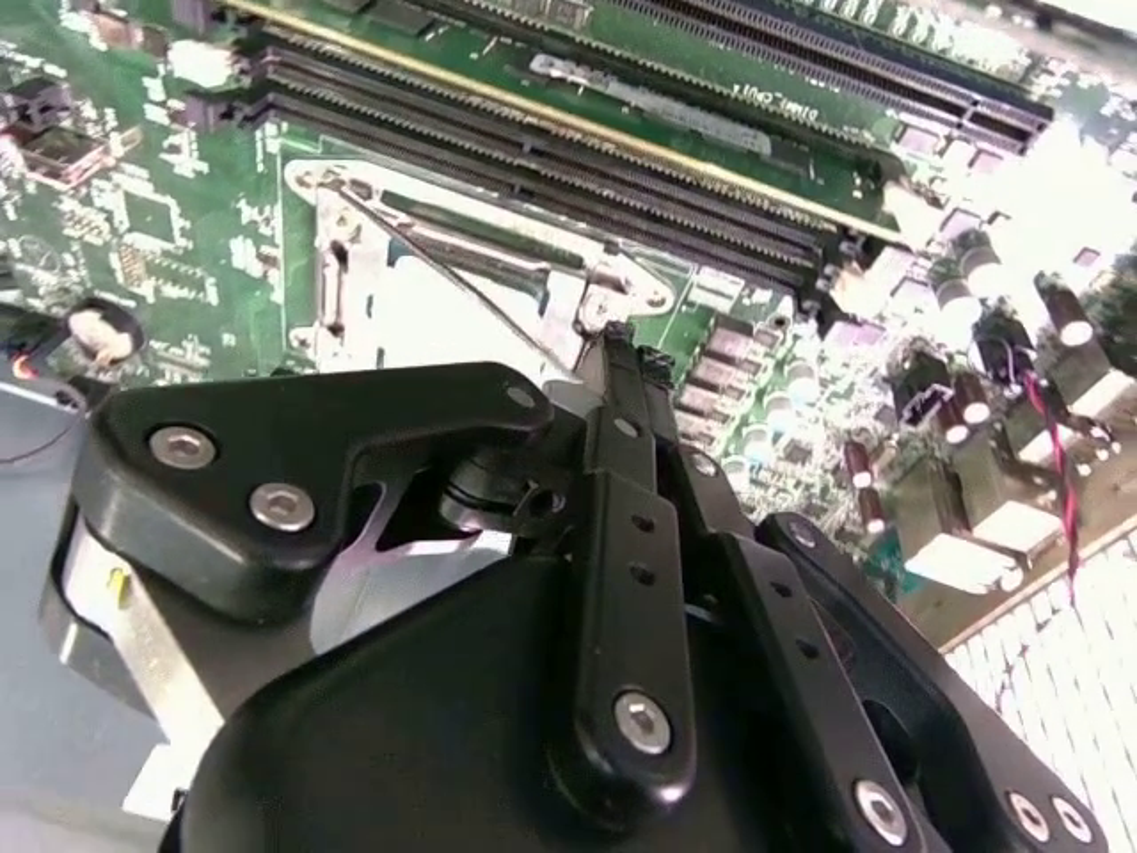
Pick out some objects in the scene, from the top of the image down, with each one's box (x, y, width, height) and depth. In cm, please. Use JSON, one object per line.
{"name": "green computer motherboard", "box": [0, 0, 1137, 542], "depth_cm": 15.8}
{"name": "green RAM module", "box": [222, 0, 680, 242], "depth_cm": 13.4}
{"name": "red and black wire", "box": [0, 354, 87, 113], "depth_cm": 24.4}
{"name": "red and black wire", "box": [1022, 371, 58, 231], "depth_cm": 15.3}

